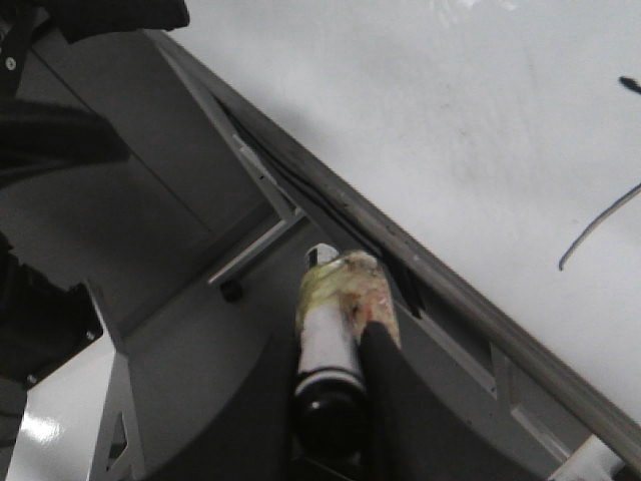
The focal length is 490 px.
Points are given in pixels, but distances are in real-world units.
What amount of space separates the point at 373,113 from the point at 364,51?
0.040m

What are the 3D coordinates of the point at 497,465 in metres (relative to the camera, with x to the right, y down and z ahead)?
(0.021, 0.029, 0.061)

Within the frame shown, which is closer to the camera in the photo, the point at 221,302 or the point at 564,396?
the point at 564,396

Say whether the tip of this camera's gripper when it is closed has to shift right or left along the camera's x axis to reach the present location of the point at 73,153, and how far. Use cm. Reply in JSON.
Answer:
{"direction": "left", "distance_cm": 9.2}

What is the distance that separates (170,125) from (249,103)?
0.687 meters

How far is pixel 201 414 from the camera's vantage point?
124.7 centimetres

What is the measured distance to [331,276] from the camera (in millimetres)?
136

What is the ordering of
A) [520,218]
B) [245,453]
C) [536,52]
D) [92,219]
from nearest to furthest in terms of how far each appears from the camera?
[245,453]
[536,52]
[520,218]
[92,219]

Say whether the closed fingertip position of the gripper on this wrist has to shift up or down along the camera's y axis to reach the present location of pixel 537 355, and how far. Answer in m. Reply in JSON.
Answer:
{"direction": "down", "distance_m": 0.035}

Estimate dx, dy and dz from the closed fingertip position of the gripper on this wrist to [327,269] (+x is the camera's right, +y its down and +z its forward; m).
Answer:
(0.000, -0.021, 0.024)

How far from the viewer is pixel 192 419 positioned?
1249mm

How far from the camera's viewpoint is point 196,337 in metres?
1.381

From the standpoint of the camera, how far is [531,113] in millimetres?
244

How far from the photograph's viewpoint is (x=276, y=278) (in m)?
1.392

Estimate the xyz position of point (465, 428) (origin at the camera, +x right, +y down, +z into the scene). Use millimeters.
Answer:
(20, 28, 71)

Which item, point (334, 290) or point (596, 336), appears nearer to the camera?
point (334, 290)

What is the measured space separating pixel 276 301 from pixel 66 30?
116.3 centimetres

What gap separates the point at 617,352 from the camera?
231mm

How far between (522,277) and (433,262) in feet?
0.196

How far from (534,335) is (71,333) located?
1.370 ft

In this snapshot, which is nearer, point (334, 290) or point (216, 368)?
point (334, 290)

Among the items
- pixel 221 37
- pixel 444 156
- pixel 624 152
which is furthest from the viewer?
pixel 221 37

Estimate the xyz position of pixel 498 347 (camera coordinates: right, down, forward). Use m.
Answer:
(0.099, 0.066, 0.280)

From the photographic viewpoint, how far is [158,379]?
4.413ft

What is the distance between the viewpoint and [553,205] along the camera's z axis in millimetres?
243

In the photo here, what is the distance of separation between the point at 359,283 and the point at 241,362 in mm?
1226

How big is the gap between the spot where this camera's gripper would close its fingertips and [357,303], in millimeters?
17
